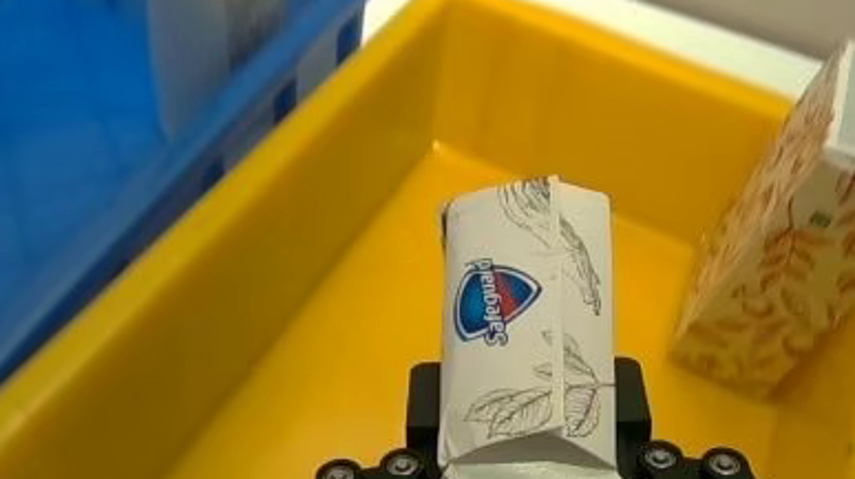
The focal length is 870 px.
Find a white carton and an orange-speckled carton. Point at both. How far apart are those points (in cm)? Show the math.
White carton: at (526, 453), depth ≈ 15.4 cm
Orange-speckled carton: at (845, 188), depth ≈ 22.4 cm
Difference across the image ≈ 10.1 cm
Depth difference = 22.4 - 15.4 = 7.0 cm
Total distance = √(difference across the image² + depth difference²) = √(10.1² + 7.0²) = 12.3 cm
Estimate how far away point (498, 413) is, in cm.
15.5
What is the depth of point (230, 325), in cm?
23.8
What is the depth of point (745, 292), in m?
0.26
